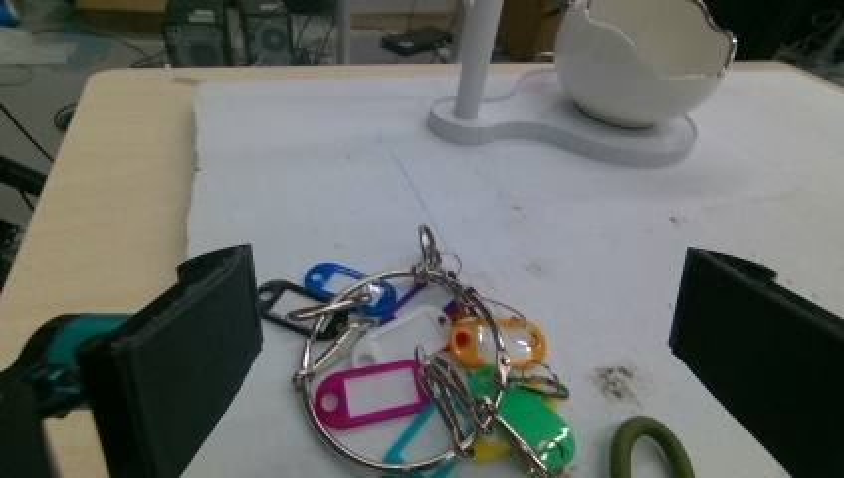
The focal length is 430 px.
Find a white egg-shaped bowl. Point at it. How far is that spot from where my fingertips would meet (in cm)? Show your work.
Where the fingertips would meet: at (459, 267), depth ≈ 11.4 cm
White egg-shaped bowl: at (665, 58), depth ≈ 38.5 cm
Ahead = object depth - fingertip depth = 38.5 - 11.4 = 27.1 cm
Right of the fingertips ≈ 20.9 cm
Down from the fingertips ≈ -16.9 cm
Total distance = √(ahead² + right² + down²) = √(27.1² + 20.9² + (-16.9)²) = 38.2 cm
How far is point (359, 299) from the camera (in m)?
0.199
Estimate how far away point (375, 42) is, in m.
2.355
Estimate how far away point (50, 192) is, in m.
0.268
